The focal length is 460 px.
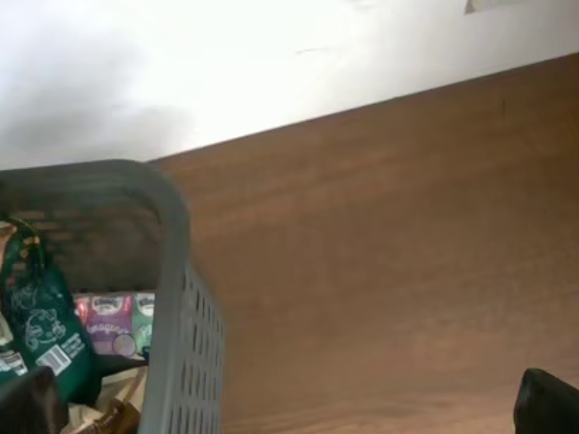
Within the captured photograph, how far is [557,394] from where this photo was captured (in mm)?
80

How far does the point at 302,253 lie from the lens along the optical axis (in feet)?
1.98

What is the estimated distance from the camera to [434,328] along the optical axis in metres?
0.54

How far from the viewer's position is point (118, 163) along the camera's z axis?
0.36m

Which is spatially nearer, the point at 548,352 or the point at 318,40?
the point at 548,352

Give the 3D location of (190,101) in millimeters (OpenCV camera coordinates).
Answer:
(-131, -154, 616)

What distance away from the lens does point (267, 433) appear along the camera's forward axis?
0.52 meters

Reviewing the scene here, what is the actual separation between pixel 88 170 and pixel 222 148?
347 millimetres

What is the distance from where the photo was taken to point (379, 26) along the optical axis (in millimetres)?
563

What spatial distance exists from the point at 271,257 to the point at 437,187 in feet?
0.79

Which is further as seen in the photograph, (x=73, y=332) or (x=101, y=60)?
(x=101, y=60)

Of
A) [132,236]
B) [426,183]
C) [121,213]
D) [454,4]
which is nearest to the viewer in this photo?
[121,213]

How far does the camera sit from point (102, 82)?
0.56m

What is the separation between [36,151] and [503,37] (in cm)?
66.0

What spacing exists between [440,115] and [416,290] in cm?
26.3

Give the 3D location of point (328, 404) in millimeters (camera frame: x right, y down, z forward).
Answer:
(44, 214, 520)

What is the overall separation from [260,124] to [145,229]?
32.7 centimetres

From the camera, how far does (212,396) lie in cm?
45.8

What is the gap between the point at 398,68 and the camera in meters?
0.64

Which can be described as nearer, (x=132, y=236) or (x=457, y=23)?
(x=132, y=236)

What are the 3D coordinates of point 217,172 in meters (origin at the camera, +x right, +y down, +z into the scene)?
(-0.105, -0.065, 0.677)

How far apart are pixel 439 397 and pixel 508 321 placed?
0.397 feet

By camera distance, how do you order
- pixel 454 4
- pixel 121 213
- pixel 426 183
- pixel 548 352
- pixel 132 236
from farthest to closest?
1. pixel 426 183
2. pixel 454 4
3. pixel 548 352
4. pixel 132 236
5. pixel 121 213
